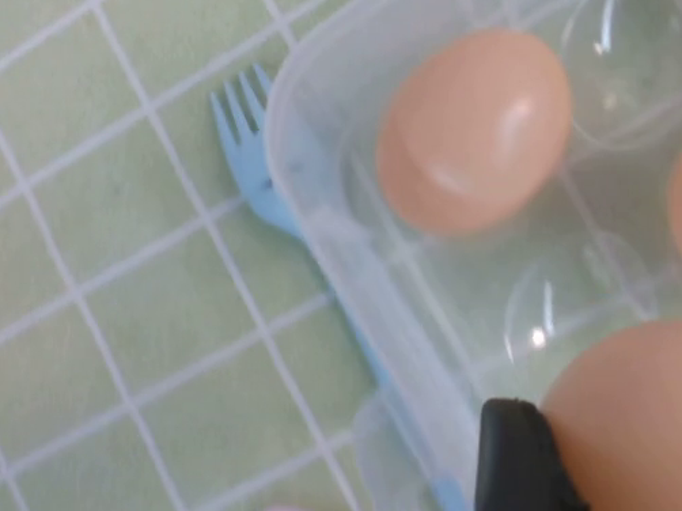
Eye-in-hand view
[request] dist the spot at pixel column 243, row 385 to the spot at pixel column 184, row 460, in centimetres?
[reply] Straight line: 3.1 centimetres.
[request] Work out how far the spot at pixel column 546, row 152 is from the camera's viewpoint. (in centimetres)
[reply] Somewhere near 19.9 centimetres.
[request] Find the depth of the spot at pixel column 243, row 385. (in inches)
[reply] Maybe 10.1 inches.
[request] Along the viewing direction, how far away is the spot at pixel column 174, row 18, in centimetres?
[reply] The depth is 27.5 centimetres.
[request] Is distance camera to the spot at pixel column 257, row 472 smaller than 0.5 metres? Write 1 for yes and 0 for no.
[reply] 1
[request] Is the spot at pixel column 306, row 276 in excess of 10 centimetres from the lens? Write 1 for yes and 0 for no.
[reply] 1
